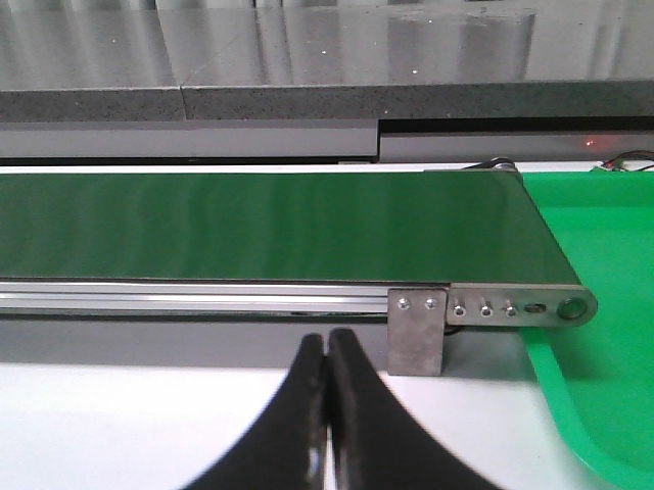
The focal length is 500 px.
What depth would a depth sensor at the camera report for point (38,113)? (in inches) Around 23.1 inches.
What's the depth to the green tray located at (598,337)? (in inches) 13.4 inches from the camera.
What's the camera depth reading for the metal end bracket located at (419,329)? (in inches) The depth is 11.9 inches.
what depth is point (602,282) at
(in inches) Looks like 15.4 inches.
